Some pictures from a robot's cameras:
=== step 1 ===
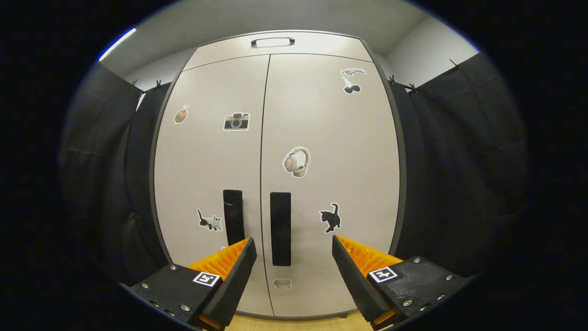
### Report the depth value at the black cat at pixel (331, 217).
~10.1 in

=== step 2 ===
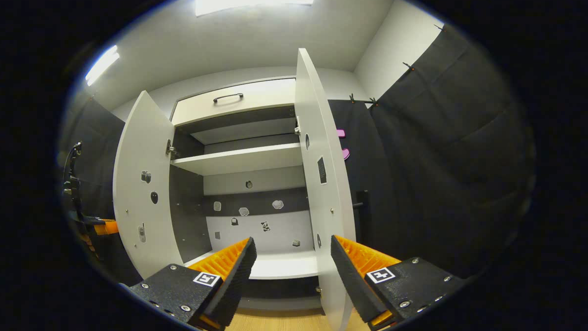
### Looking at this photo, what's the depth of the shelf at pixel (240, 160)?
~15.0 in

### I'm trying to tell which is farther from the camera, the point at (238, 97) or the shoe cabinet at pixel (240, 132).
the shoe cabinet at pixel (240, 132)

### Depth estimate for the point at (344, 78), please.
~45.3 in

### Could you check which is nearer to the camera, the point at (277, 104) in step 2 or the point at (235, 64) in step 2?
the point at (277, 104) in step 2

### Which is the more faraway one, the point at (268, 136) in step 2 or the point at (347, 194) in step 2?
the point at (268, 136) in step 2

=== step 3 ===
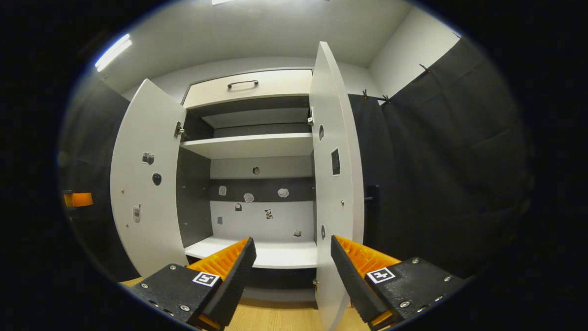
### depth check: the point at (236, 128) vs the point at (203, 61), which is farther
the point at (203, 61)

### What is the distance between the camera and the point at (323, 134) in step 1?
~10.8 in

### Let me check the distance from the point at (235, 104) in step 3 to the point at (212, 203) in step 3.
~15.6 in

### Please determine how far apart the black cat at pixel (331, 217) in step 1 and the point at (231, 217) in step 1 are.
~6.6 in

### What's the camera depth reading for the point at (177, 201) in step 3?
~12.2 in

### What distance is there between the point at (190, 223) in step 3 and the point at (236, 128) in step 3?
~15.5 in

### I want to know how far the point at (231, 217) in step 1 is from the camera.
~8.7 in

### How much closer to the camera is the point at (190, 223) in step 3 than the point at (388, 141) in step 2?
12.8 in

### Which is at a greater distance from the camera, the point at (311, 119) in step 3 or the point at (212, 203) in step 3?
the point at (212, 203) in step 3

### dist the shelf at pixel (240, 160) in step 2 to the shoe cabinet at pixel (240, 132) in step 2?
~5.4 in

